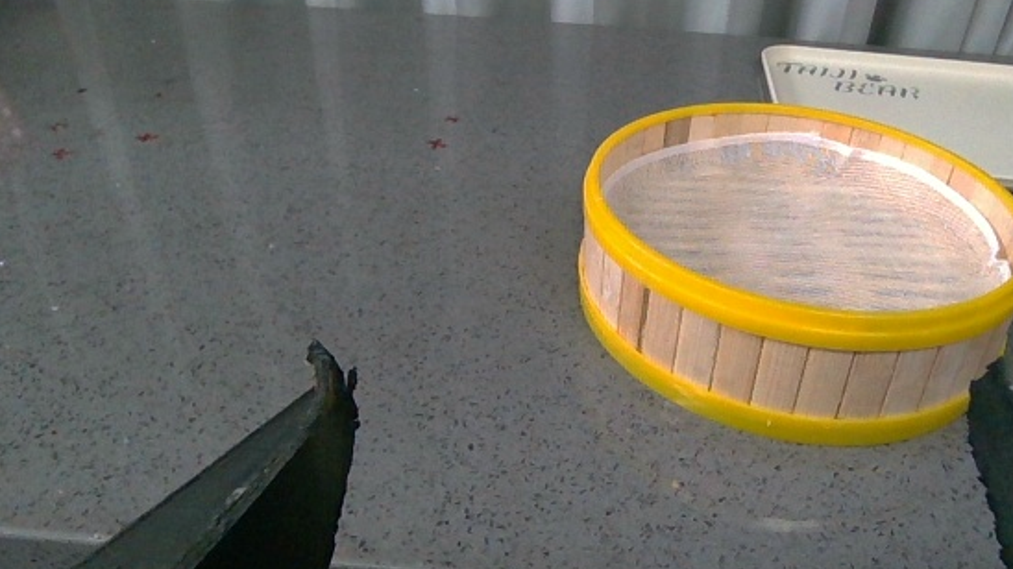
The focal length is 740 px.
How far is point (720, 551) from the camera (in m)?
0.27
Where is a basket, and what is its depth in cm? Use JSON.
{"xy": [851, 346], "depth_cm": 28.1}
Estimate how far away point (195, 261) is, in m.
0.40
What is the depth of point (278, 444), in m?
0.08
